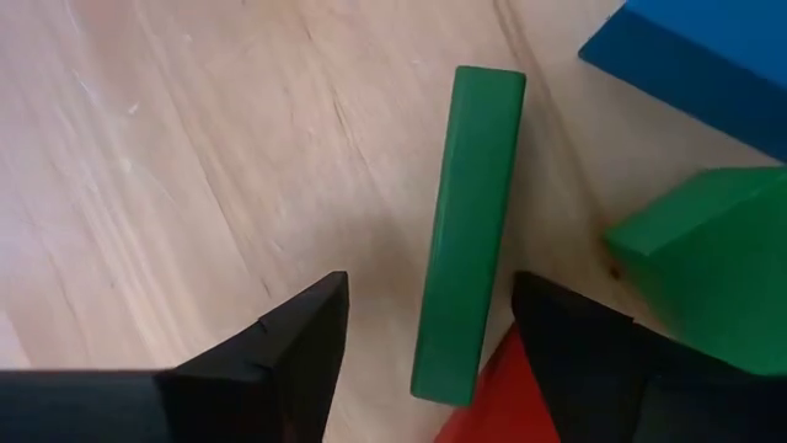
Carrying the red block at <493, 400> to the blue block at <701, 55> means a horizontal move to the right in the frame.
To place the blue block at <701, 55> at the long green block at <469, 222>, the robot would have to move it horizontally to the left in the image.
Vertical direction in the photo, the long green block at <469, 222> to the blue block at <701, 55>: up.
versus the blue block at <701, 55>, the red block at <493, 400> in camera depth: farther
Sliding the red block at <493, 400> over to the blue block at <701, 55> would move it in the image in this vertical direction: up.
